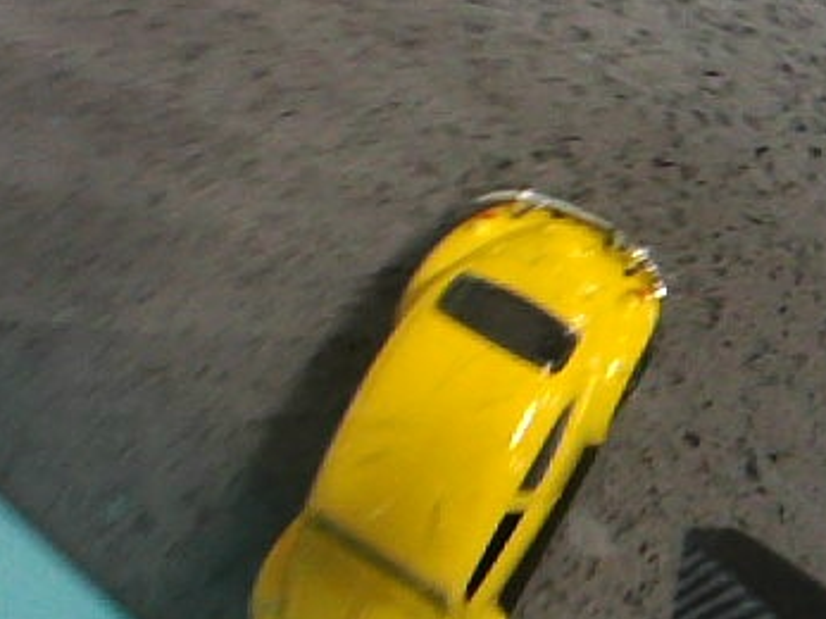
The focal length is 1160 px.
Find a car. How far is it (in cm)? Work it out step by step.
Pixel: (386, 591)
Endpoints: (348, 408), (552, 515)
Size in the image = √((552 - 348)² + (515 - 408)²) = 230 px
Actual size ≈ 4.5 cm
Depth = focal length · actual size / size in the image = 1160 · 4.5 / 230 = 22.7 cm
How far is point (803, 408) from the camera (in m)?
0.22
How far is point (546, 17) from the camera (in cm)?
24.2
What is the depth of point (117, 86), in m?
0.28
